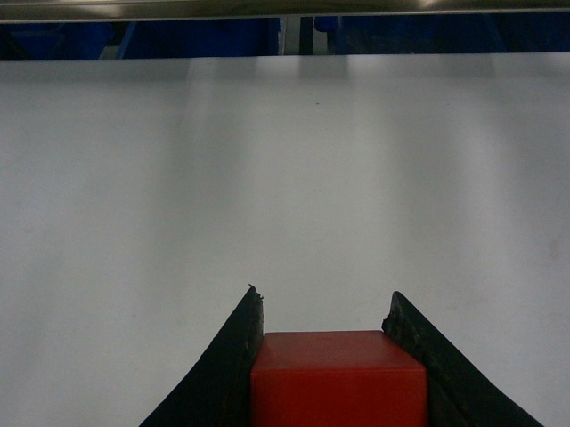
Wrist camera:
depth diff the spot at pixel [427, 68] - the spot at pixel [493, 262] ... 0.090 meters
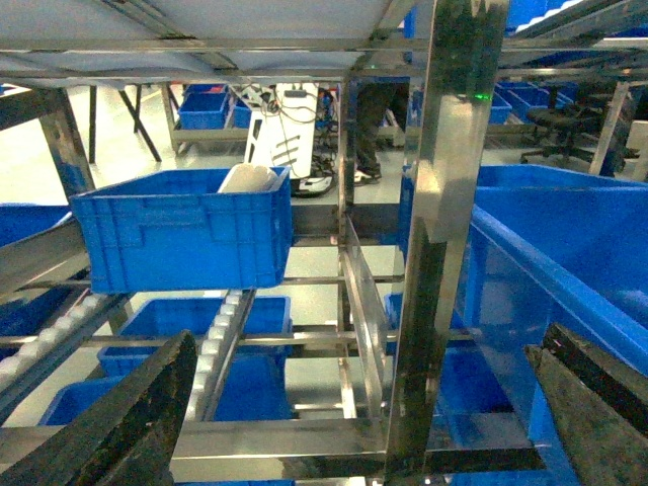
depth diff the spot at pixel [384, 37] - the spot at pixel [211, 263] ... -0.217 meters
